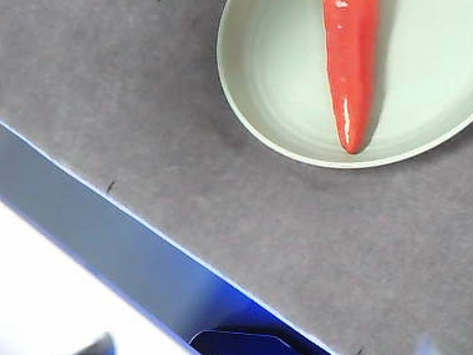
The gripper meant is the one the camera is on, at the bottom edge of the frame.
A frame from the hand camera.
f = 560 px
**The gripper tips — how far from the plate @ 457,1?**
Looks like 31.4 centimetres.

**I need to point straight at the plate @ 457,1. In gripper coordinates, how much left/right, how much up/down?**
Move the gripper 12.1 centimetres to the right and 8.5 centimetres up.

